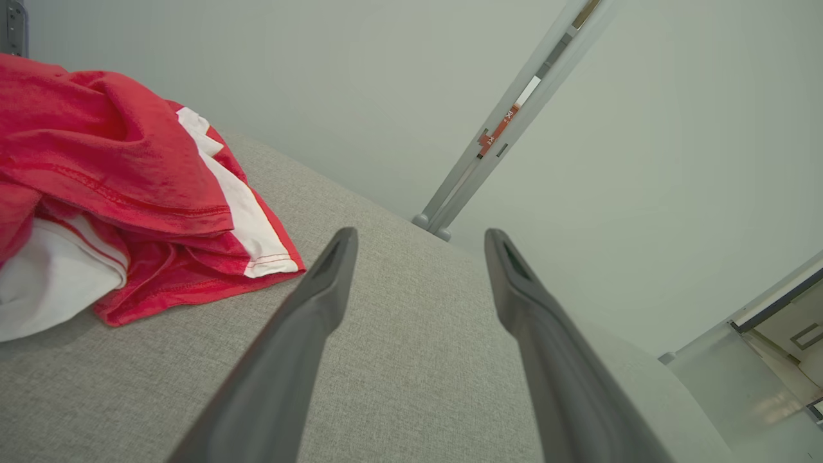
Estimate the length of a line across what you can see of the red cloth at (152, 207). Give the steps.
True span ≈ 13.6 cm
Edge pixels: (152, 92), (152, 314)
Span in pixels = 314 − 92 = 222 px
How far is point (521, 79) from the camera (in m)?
0.643
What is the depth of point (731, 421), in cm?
185.0
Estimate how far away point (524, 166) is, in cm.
72.4
